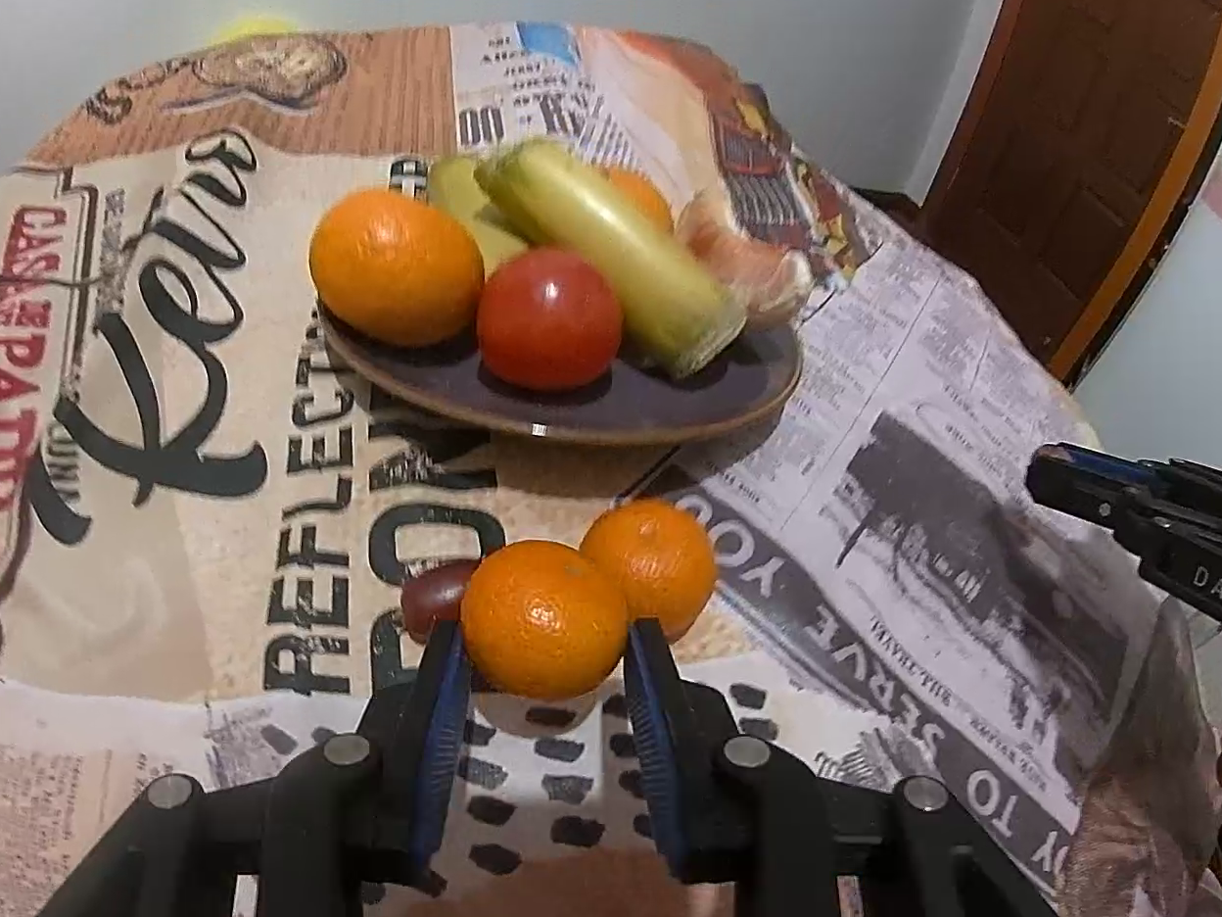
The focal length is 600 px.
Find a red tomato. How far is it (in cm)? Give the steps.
Location: (547, 318)
Opposite edges: (475, 320), (623, 320)
Size in the image = 623 - 475 = 148 px
Real size: about 4.7 cm
Distance = focal length * real size / size in the image = 600 * 4.7 / 148 = 19.1 cm
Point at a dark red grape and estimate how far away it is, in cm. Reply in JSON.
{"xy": [435, 595], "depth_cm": 14.6}
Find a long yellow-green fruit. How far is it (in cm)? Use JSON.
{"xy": [609, 250], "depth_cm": 20.0}
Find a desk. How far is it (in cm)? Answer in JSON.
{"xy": [159, 460], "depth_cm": 17.1}
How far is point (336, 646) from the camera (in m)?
0.15
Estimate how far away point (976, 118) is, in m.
1.33
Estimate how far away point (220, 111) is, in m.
0.30
